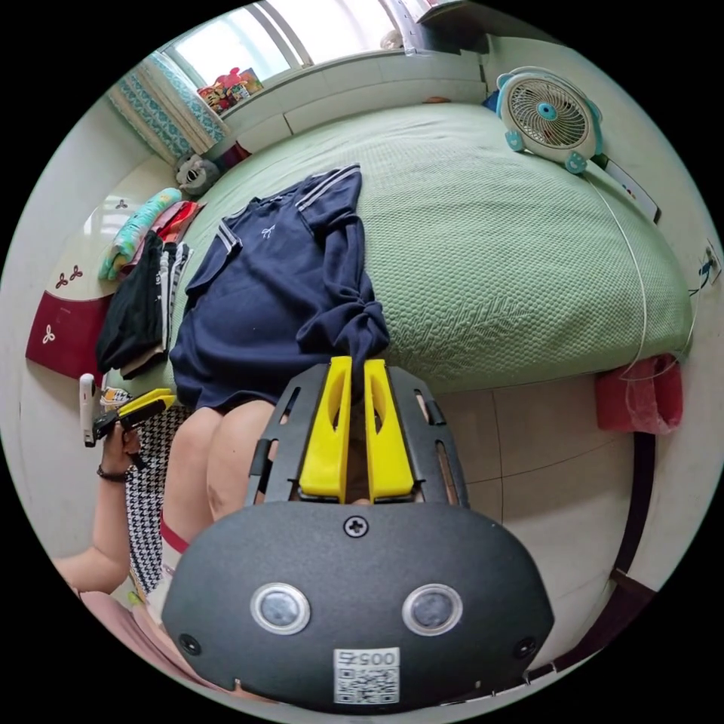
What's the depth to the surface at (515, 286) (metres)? 0.221 metres.
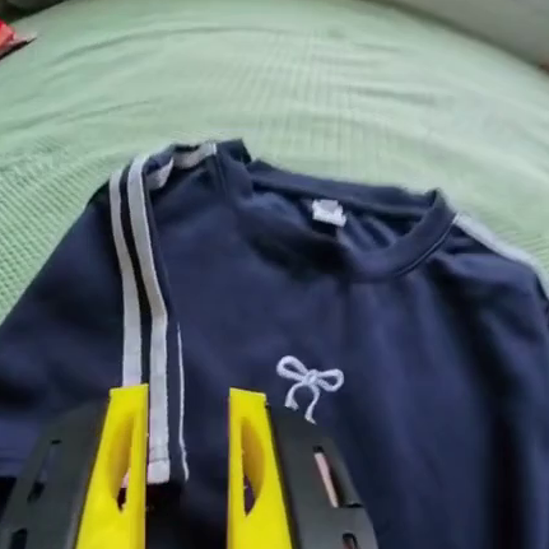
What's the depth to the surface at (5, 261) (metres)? 0.255 metres.
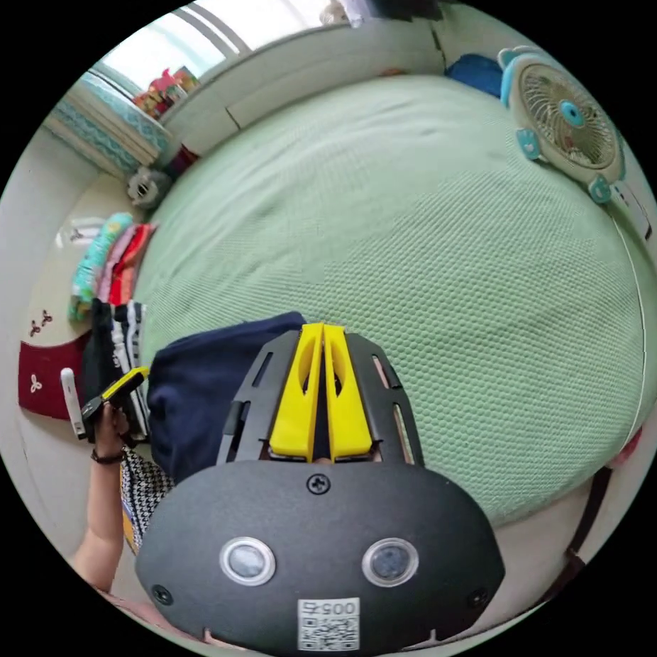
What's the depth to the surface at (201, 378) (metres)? 0.290 metres.
